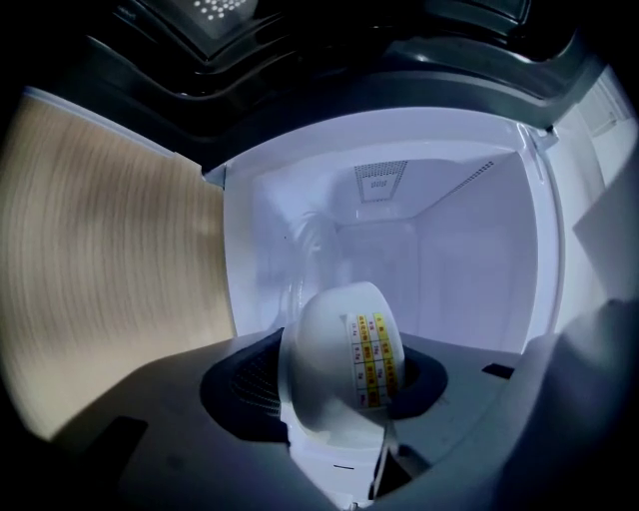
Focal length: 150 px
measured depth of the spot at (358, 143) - 7 cm
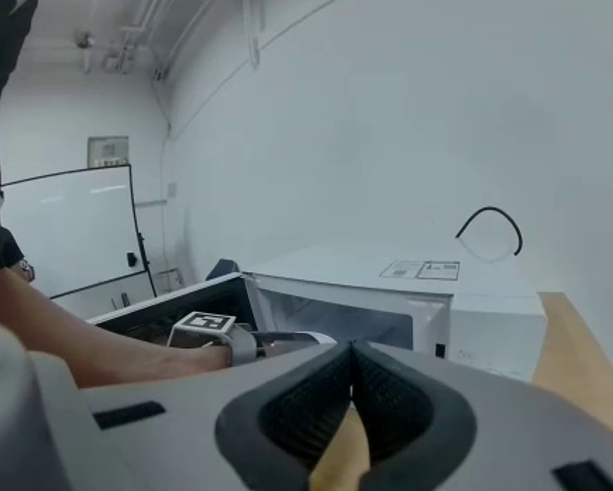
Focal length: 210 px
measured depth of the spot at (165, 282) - 224 cm
